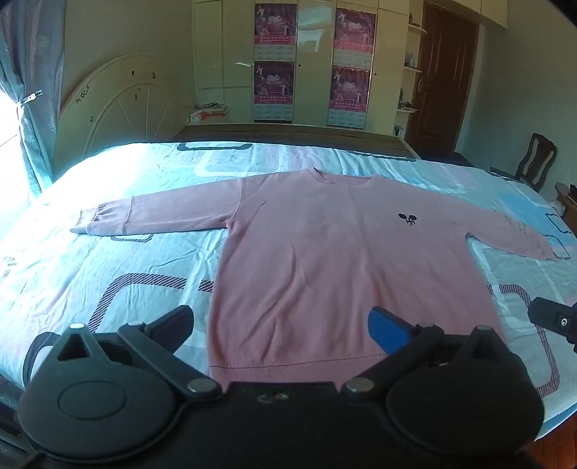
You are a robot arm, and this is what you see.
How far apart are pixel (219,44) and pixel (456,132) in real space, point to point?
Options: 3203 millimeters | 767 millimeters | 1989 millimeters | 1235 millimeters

3203 millimeters

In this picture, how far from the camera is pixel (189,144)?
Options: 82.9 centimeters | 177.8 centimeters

82.9 centimeters

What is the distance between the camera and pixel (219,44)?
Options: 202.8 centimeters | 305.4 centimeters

202.8 centimeters

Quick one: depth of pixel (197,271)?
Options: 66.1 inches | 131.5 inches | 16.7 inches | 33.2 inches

16.7 inches

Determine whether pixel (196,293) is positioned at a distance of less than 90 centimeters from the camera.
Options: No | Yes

Yes

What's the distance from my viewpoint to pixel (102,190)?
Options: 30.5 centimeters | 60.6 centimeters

60.6 centimeters

